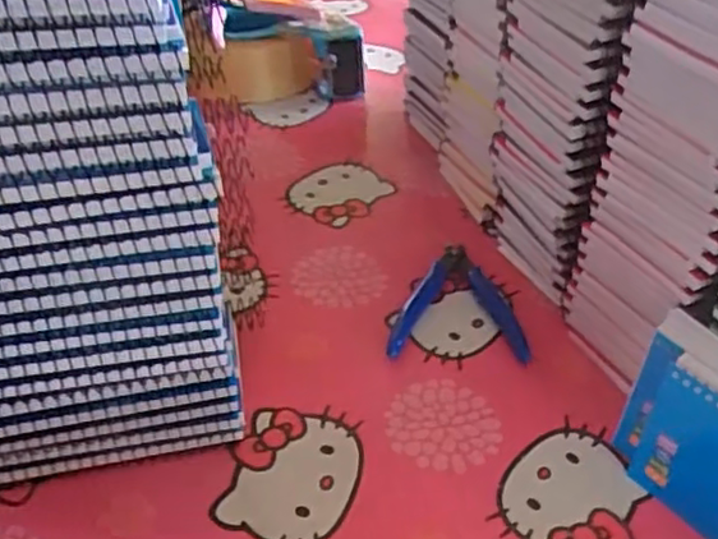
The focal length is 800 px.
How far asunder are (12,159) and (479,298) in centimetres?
30.3

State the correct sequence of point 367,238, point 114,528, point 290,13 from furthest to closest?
point 290,13 > point 367,238 > point 114,528

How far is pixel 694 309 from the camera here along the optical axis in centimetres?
39.6

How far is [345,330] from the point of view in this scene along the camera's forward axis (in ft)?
1.679

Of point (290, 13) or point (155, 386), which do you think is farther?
point (290, 13)

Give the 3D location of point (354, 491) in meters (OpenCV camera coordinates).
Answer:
(-0.002, 0.114, 0.411)

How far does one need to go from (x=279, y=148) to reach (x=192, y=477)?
1.128 ft

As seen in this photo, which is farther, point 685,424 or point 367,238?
point 367,238

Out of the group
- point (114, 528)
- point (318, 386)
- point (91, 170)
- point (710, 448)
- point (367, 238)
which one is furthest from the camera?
point (367, 238)

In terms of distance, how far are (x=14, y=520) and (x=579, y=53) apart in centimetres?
37.5

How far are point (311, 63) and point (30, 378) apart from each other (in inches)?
17.72

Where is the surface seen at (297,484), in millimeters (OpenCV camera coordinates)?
(-31, 111, 415)

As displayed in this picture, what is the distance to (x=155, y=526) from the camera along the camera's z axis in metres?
0.399

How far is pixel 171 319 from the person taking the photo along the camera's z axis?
38.0cm

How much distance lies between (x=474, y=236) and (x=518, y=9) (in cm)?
17.1

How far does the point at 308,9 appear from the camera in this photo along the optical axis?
0.733m

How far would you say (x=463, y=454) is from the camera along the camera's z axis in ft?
1.398

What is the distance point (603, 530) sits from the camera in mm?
384

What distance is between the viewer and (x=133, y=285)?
36.8 centimetres

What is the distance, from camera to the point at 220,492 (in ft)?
1.360

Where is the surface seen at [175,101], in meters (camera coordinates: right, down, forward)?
(-0.068, -0.063, 0.317)

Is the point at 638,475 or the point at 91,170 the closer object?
the point at 91,170

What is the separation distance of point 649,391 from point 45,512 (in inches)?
12.14
